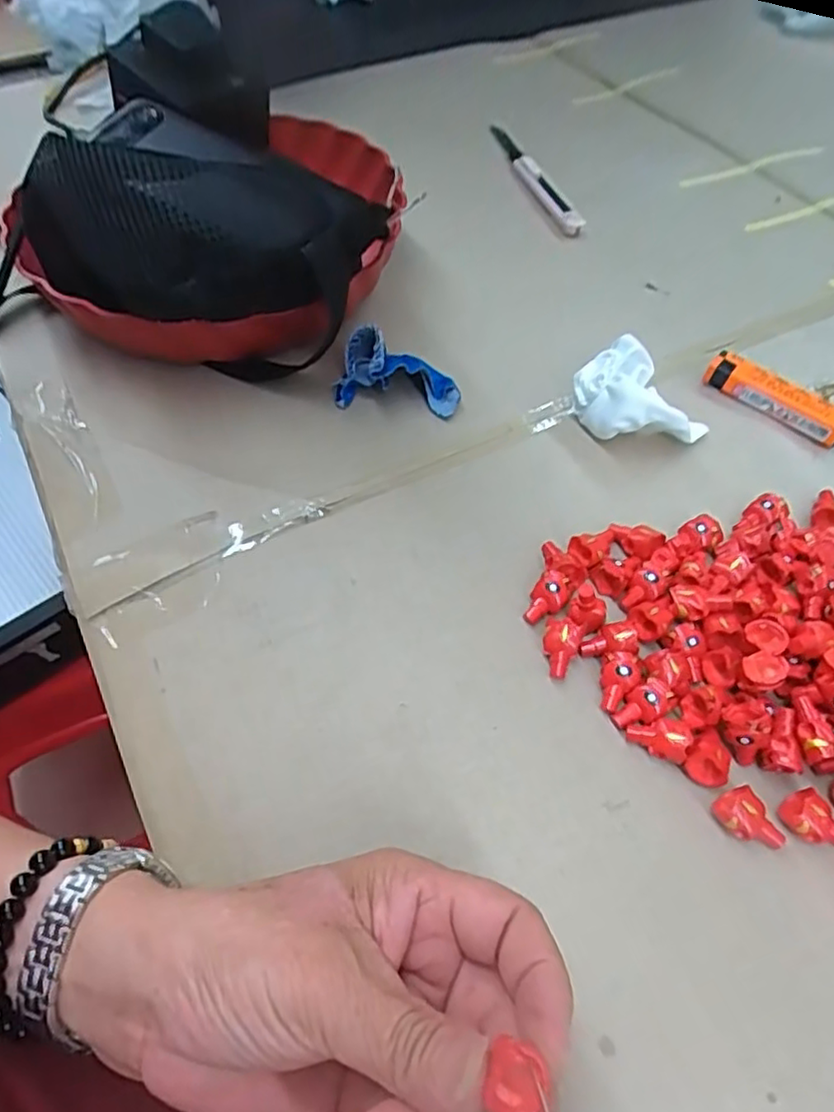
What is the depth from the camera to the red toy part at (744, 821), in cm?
25.1
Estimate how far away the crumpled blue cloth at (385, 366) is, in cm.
36.6
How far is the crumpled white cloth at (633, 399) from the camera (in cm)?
35.2
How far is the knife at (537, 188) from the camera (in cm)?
50.8
